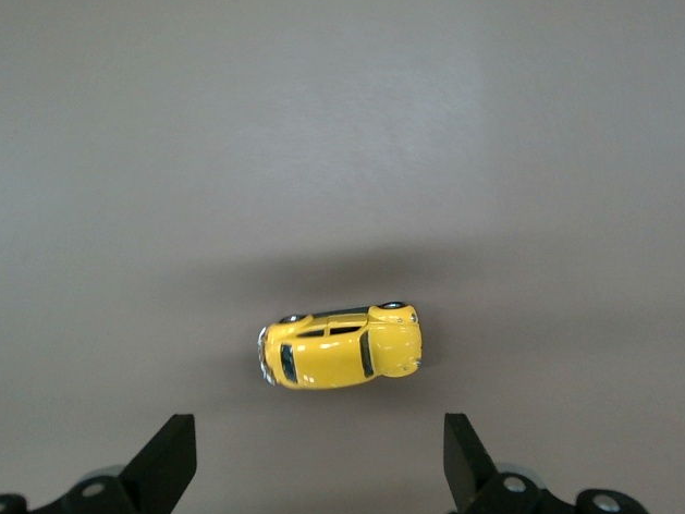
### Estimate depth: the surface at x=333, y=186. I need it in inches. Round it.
11 inches

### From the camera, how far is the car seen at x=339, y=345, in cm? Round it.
26 centimeters

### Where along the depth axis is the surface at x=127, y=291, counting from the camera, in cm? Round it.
29 centimeters

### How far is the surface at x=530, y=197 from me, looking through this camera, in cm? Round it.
27 centimeters

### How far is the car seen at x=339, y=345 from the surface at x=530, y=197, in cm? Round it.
16 centimeters

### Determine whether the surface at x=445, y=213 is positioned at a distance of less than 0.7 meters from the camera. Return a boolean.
True

